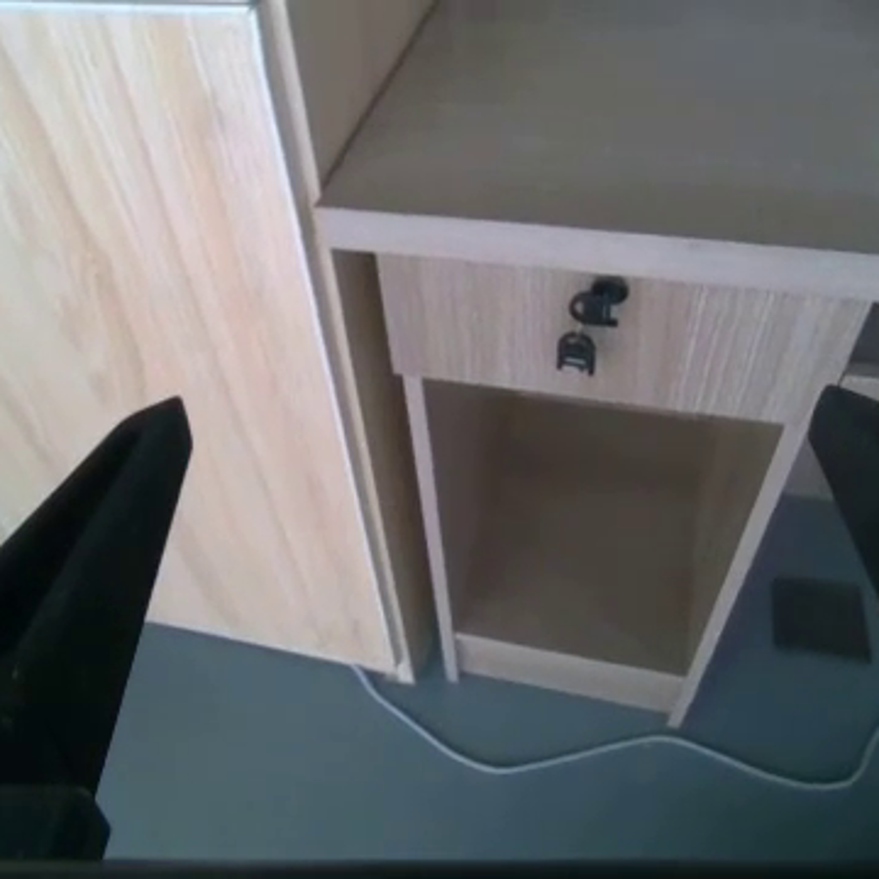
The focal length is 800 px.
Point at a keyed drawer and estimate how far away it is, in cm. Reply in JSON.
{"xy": [723, 352], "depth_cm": 47.6}
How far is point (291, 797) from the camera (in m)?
0.882
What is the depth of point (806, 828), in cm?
83.9
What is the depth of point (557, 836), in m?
0.847
